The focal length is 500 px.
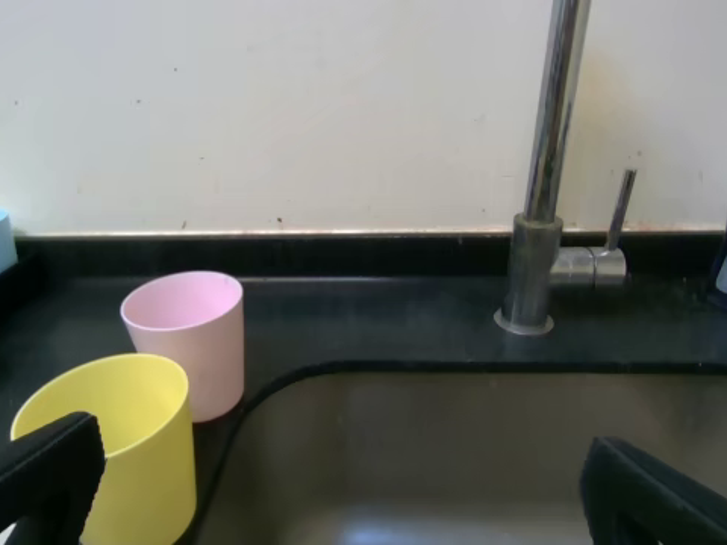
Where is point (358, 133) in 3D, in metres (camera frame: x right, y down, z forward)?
(-0.006, -0.136, 0.490)

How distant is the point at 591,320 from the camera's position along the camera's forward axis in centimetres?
44.1

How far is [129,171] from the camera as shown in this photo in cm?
50.3

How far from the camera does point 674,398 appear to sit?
381mm

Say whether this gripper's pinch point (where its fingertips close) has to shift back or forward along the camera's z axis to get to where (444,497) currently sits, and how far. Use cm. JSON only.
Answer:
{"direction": "forward", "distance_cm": 21.2}

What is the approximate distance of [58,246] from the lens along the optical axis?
1.679 feet

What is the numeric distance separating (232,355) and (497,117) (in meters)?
0.338

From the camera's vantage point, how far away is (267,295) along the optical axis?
1.603 ft

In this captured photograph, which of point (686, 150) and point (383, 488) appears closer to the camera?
point (383, 488)

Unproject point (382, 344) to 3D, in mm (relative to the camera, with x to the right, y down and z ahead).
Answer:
(15, 59, 409)

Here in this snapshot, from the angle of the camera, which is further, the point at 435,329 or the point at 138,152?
the point at 138,152

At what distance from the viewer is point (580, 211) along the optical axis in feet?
1.717

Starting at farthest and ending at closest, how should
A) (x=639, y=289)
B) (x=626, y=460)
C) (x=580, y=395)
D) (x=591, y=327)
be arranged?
1. (x=639, y=289)
2. (x=591, y=327)
3. (x=580, y=395)
4. (x=626, y=460)

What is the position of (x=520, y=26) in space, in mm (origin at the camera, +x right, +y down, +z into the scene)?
(141, -222, 453)

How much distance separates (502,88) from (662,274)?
0.833ft

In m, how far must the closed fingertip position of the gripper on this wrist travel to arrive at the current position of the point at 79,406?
0.212

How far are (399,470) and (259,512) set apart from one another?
0.317 feet

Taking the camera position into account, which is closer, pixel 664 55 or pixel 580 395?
pixel 580 395

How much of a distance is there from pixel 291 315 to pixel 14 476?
384 mm

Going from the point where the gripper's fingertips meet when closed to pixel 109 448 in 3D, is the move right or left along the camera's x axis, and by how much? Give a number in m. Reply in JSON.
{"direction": "left", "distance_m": 0.135}

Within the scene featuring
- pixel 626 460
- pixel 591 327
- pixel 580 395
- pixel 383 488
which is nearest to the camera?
pixel 626 460

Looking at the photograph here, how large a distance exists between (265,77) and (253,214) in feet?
0.448

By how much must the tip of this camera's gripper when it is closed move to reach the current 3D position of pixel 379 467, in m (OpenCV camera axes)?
(0.015, 0.100, 0.246)

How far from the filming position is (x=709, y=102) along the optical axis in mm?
481

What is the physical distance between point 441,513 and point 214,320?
17.9cm

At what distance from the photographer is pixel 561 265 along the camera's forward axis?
0.414 metres

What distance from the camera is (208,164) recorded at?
50.1 centimetres
